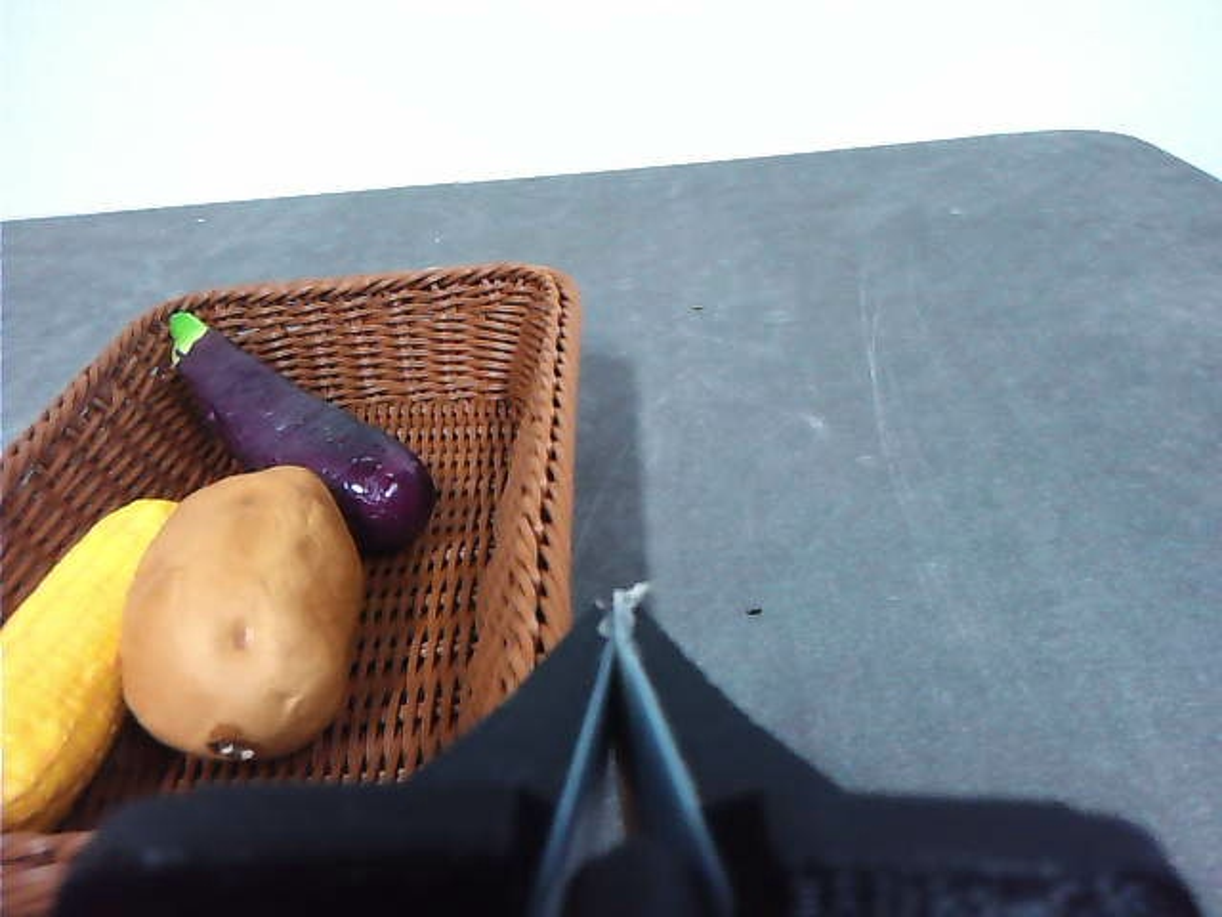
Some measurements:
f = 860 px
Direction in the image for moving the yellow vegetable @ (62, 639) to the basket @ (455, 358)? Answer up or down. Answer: Up.
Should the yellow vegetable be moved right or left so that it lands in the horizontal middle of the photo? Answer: Right.
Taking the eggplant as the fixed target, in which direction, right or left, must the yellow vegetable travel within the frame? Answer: Right.
